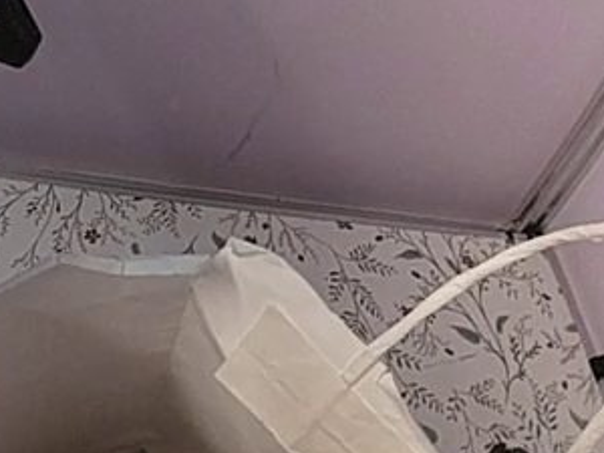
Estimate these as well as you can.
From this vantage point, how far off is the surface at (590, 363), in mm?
646
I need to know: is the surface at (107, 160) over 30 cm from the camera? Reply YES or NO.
YES
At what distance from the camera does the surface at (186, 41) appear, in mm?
558
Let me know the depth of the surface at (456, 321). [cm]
61.3
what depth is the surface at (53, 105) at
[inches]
23.1
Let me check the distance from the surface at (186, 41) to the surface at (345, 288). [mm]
253
